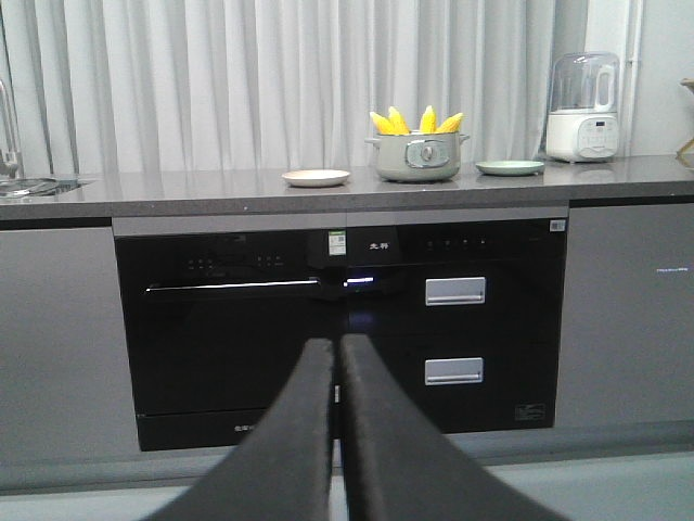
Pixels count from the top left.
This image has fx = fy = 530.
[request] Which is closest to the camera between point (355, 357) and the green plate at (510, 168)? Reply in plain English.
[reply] Point (355, 357) is closest.
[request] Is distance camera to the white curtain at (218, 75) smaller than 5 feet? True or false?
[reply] False.
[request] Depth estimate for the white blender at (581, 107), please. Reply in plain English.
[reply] 6.1 feet from the camera.
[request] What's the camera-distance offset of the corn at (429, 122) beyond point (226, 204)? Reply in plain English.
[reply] The corn at (429, 122) sits 0.8 feet further back.
